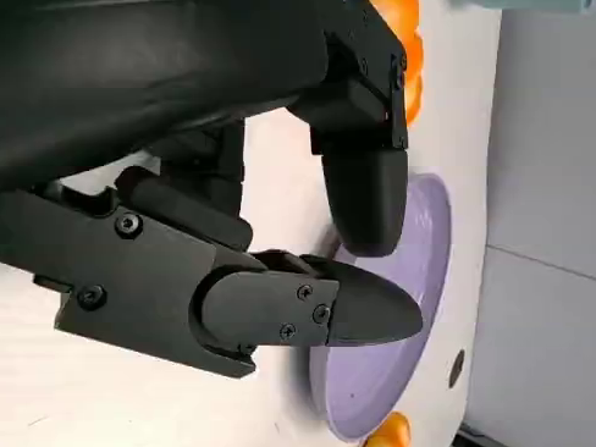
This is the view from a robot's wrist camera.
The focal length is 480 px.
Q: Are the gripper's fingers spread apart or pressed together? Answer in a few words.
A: Spread slightly apart
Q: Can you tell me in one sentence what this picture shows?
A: A black robotic gripper is held over a pale surface with a light purple dish and some orange objects near it.
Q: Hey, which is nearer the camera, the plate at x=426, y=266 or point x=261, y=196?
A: point x=261, y=196
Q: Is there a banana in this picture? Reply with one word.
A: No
